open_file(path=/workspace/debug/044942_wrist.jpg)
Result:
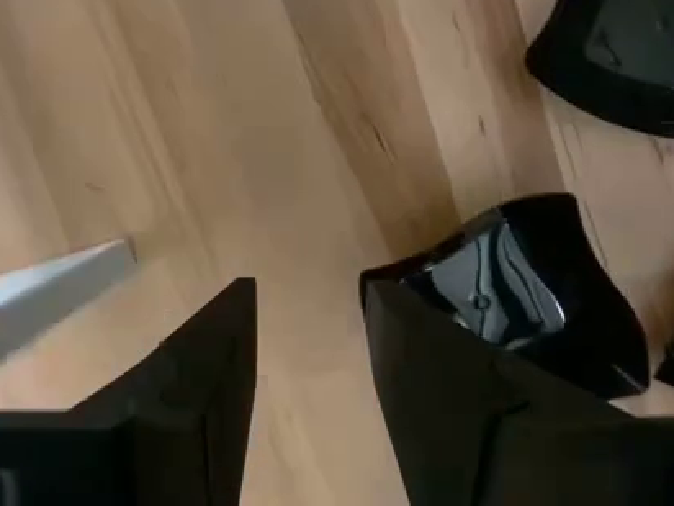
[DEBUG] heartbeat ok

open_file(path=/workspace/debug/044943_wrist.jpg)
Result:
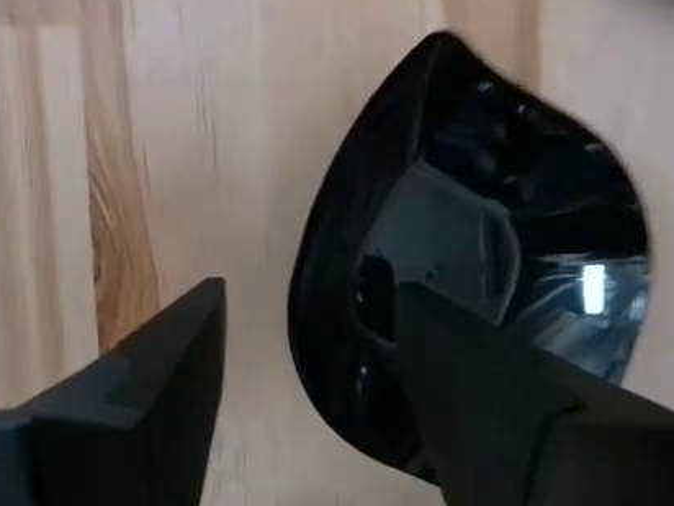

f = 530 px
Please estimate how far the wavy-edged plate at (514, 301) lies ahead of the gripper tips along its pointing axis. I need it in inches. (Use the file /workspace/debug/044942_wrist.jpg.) 3.6 inches
